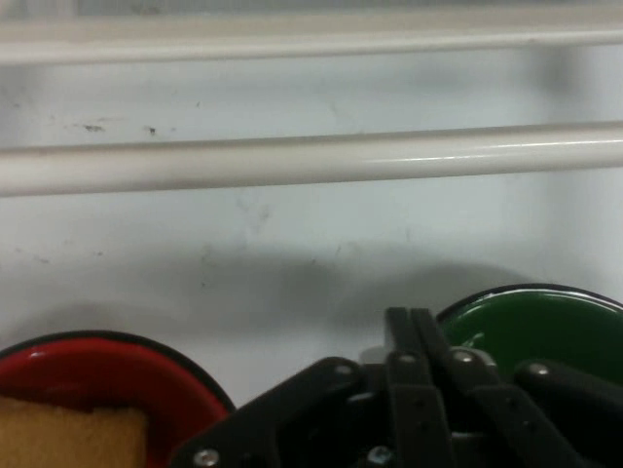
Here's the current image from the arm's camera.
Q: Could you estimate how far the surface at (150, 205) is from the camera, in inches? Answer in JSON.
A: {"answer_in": 14.0}
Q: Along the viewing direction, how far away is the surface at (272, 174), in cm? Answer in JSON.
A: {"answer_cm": 23.7}
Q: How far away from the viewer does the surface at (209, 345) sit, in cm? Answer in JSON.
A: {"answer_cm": 32.2}
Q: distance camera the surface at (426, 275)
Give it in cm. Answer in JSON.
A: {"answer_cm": 34.0}
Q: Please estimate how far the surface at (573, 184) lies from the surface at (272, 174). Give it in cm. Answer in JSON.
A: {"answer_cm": 21.9}
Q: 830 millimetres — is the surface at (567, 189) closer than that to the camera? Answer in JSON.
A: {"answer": true}
